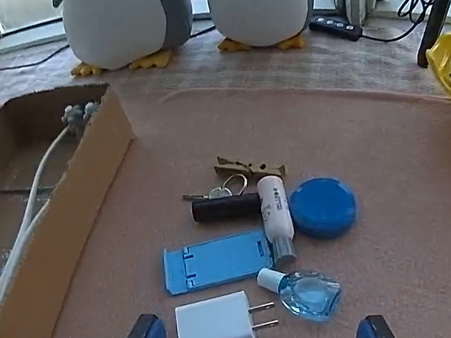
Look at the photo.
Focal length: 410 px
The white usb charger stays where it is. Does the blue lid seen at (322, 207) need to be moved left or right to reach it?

left

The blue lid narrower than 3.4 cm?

no

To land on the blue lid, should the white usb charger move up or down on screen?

up

